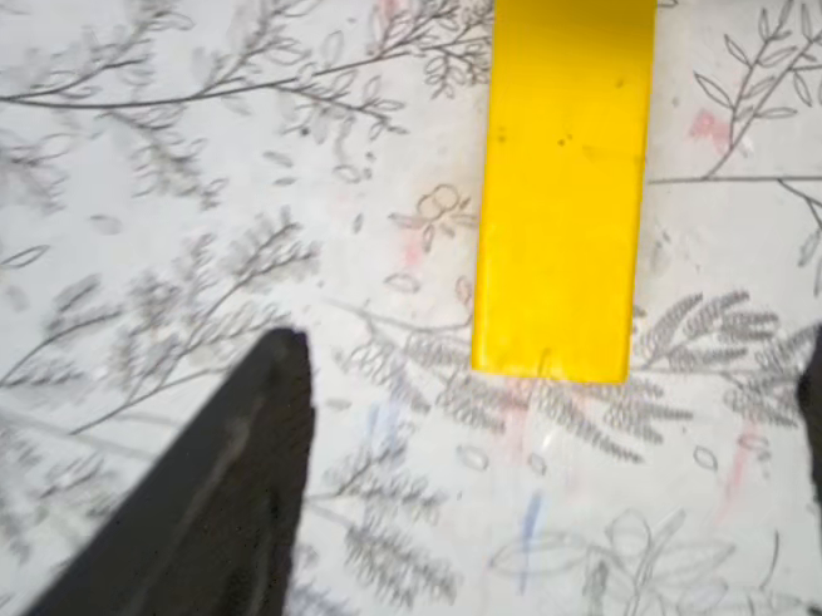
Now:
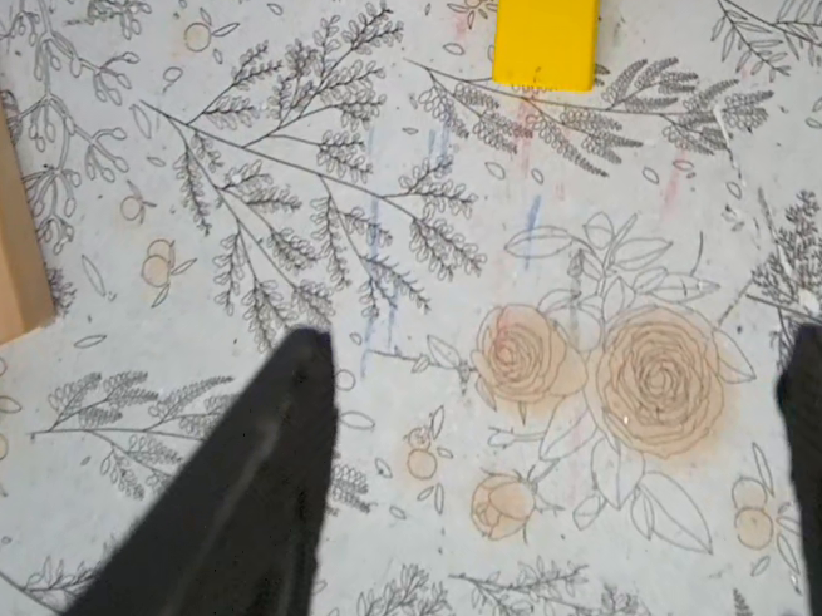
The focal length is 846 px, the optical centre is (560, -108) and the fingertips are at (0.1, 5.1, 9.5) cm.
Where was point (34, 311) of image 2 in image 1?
out of view
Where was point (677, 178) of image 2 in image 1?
[743, 461]
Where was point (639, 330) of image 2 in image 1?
out of view
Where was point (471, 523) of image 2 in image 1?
out of view
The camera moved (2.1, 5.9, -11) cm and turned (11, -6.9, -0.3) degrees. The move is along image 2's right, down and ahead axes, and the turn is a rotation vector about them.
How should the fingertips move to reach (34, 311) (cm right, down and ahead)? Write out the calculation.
Match in image 1: out of view, so can't triangulate
Depth by eye ≈ 26.5 cm
Right of the camera ≈ -16.5 cm
Down from the camera ≈ 12.3 cm
Offset = (right, down, depth) − fingertips = (-16.5, 12.3, 26.5) − (0.1, 5.1, 9.5) = (-16.6, 7.2, 17.0) cm
Between the fingers? no
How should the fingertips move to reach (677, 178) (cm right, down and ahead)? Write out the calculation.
Match in image 1: (743, 461)
Lens distortion: small
Without the rotation = (743, 461) rotated by (-11, 6.9, 0.3) degrees = (892, 768)
Parallax in y = 768 − 178 = 590 px
Pixels from centre = 768 − (-108) = 876 px
Depth = (focal length × move down − pixels from centre × move ahead) ÷ parallax = (846 × 5.9 − 876 × (-11)) ÷ 590 = (4991.4 − (-9636)) ÷ 590 = 14627.4 ÷ 590 = 24.8 cm
Right of the camera ≈ 3.4 cm
Down from the camera ≈ 7.8 cm
Offset = (right, down, depth) − fingertips = (3.4, 7.8, 24.8) − (0.1, 5.1, 9.5) = (3.3, 2.7, 15.3) cm
Between the fingers? no
